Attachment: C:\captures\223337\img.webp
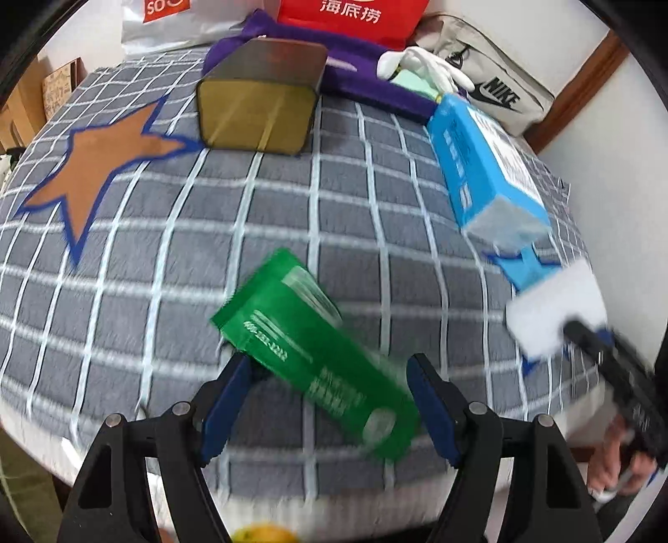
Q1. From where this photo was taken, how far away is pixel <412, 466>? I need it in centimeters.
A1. 11.5cm

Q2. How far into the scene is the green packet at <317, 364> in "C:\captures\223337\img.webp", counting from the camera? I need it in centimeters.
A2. 11.7cm

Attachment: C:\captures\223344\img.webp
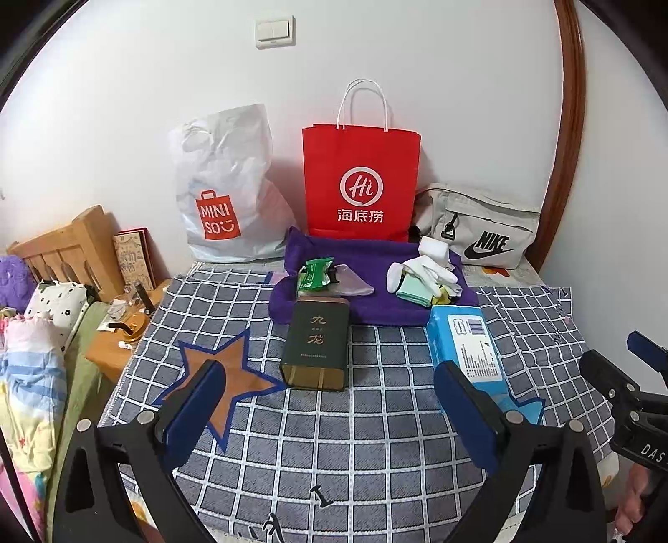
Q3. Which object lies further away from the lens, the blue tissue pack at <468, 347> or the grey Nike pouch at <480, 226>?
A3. the grey Nike pouch

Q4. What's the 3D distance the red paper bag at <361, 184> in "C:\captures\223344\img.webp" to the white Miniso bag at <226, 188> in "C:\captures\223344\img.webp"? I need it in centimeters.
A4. 25.7cm

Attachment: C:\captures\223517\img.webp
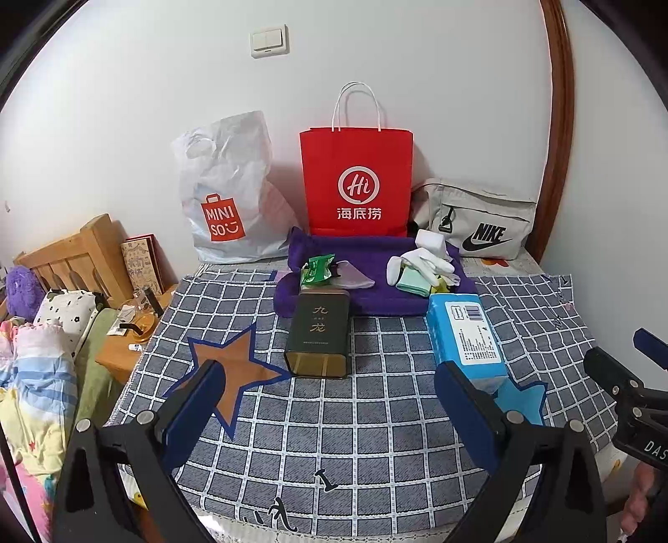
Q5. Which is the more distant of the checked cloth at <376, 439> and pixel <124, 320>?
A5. pixel <124, 320>

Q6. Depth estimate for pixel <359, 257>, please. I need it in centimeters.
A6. 55.6cm

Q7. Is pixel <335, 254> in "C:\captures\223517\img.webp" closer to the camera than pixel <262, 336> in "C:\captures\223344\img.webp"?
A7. nope

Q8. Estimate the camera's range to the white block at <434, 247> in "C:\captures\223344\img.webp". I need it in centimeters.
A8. 41.6cm

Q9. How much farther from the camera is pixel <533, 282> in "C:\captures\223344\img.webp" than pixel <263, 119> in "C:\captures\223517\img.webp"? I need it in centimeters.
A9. 12.2cm

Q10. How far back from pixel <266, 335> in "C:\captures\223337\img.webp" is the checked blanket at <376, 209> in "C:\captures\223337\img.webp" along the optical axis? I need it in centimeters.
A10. 5.6cm

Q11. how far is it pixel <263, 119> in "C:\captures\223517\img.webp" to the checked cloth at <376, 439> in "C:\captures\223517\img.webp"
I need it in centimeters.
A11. 54.7cm

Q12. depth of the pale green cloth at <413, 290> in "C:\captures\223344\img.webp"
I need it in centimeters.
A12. 44.2cm

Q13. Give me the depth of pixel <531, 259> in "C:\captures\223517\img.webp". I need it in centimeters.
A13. 56.9cm

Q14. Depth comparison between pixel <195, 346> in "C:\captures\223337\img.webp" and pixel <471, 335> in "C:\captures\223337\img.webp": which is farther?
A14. pixel <471, 335> in "C:\captures\223337\img.webp"

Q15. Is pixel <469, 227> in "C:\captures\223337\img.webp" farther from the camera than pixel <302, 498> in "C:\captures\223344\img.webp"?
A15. nope

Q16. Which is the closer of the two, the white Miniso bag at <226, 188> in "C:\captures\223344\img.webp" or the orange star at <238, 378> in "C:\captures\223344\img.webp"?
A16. the orange star

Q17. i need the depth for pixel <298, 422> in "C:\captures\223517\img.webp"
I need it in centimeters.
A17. 29.0cm

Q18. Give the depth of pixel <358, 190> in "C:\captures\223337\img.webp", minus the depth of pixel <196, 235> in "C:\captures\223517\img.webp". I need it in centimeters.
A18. -33.7cm

